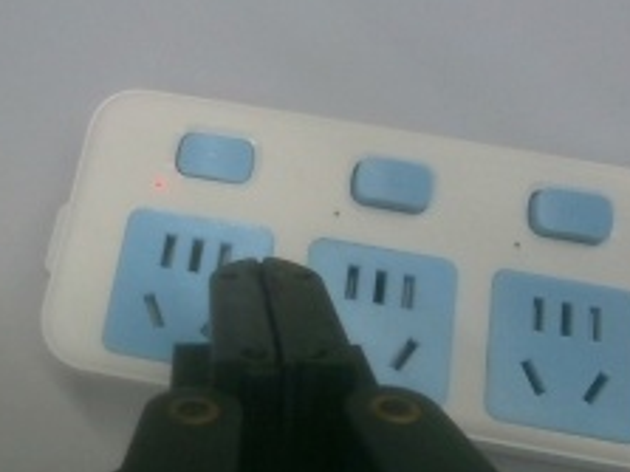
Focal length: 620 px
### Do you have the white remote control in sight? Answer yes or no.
No

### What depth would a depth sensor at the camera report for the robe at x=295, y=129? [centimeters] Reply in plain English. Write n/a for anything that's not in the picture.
n/a

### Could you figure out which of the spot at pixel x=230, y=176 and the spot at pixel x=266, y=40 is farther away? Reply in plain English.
Looks like the spot at pixel x=266, y=40.

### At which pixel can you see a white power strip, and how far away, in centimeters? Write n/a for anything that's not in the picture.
x=411, y=281, 14.5 cm

